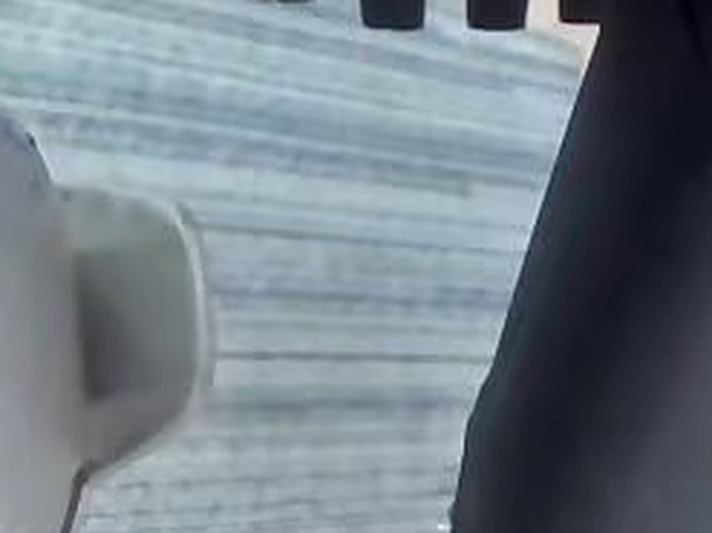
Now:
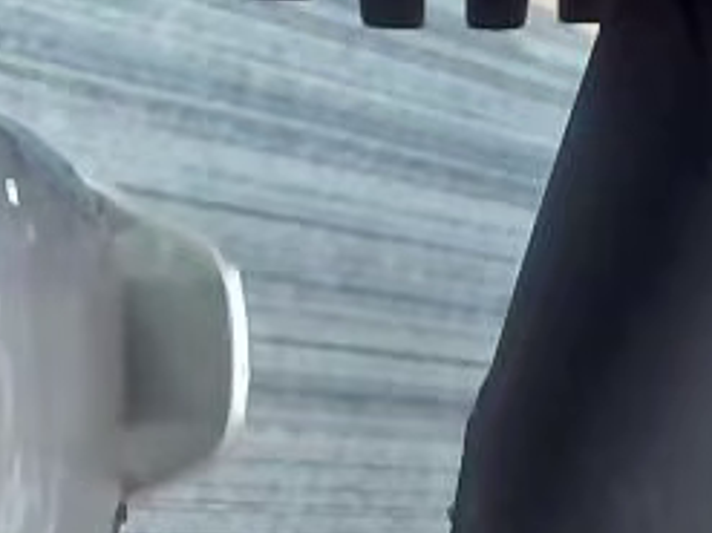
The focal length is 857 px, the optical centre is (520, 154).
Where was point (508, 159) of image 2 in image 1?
[437, 147]
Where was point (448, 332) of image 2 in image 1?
[389, 329]
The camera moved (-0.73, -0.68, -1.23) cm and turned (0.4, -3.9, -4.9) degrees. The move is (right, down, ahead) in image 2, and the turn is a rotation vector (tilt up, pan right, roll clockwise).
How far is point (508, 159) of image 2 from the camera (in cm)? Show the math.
Match in image 1: (437, 147)
Lens distortion: small
Without the rotation = (437, 147) rotated by (-0.4, 3.9, 4.9) degrees = (496, 148)
Shift in x = 496 - 508 = -12 px
Pixels from centre = 496 - 520 = -24 px
Depth = (focal length * move right - pixels from centre * move ahead) / shift = (857 * (-0.73) - (-24) * (-1.23)) / (-12) = (-625.61 - 29.52) / (-12) = -655.13 / (-12) = 54.6 cm
